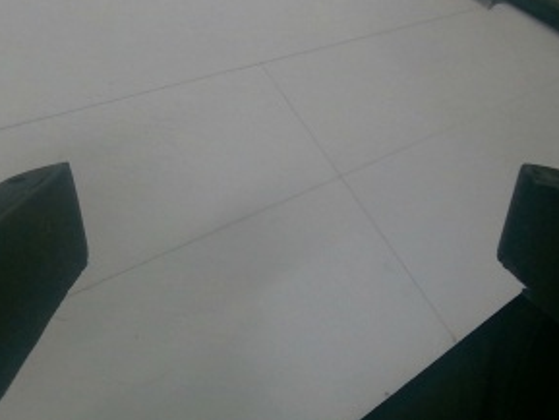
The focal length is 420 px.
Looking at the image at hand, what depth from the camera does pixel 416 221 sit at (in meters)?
0.247

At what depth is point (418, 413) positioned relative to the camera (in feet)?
0.635

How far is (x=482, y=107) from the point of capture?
31.4cm

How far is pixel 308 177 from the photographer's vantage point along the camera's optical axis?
240 millimetres

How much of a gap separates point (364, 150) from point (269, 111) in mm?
63

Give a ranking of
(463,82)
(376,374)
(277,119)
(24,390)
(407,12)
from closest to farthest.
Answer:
(24,390), (376,374), (277,119), (463,82), (407,12)

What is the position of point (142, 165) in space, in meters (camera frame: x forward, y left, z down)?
(0.213, 0.070, -0.023)

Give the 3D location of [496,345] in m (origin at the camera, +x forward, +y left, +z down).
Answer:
(0.223, -0.114, 0.071)

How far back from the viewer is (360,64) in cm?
29.9

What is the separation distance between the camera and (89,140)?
0.691 ft

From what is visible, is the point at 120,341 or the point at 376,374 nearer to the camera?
the point at 120,341

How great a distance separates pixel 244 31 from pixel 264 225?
5.66 inches

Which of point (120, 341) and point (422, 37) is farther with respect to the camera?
point (422, 37)

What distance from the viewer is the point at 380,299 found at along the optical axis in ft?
0.709

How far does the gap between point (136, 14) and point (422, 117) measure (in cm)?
19.9

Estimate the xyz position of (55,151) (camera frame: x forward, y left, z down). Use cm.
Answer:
(20.2, 11.0, -2.8)

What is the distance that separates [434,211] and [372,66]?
11.6 cm

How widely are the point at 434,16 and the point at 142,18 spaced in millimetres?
236

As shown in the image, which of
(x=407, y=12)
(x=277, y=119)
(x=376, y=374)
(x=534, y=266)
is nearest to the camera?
(x=534, y=266)

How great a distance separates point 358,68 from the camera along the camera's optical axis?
0.972 ft

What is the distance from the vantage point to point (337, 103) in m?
0.274

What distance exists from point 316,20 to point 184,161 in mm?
162

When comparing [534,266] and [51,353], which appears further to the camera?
[51,353]
